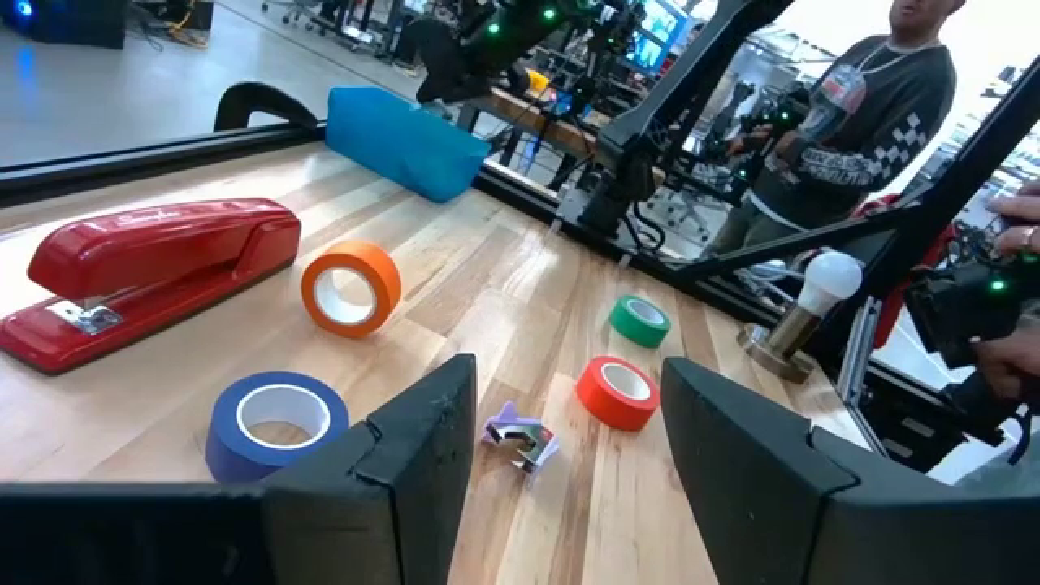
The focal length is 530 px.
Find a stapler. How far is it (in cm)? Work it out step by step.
Position in the image: (138, 267)
Edge pixels: (117, 213), (169, 326)
Size in the image = √((169 − 117)² + (326 − 213)²) = 124 px
Real size ≈ 6.8 cm
Distance = focal length × real size ÷ size in the image = 530 × 6.8 ÷ 124 = 29.1 cm
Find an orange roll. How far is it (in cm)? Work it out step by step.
Position in the image: (351, 319)
Edge pixels: (314, 320), (390, 257)
Size in the image = √((390 − 314)² + (320 − 257)²) = 99 px
Real size ≈ 6.8 cm
Distance = focal length × real size ÷ size in the image = 530 × 6.8 ÷ 99 = 36.4 cm
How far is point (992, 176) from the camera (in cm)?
64.3
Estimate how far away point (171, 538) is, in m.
0.034
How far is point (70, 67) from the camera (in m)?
2.632
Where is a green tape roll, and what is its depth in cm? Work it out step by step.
Position in the image: (641, 322)
Edge pixels: (614, 306), (665, 335)
Size in the image = √((665 − 614)² + (335 − 306)²) = 59 px
Real size ≈ 6.0 cm
Distance = focal length × real size ÷ size in the image = 530 × 6.0 ÷ 59 = 53.9 cm
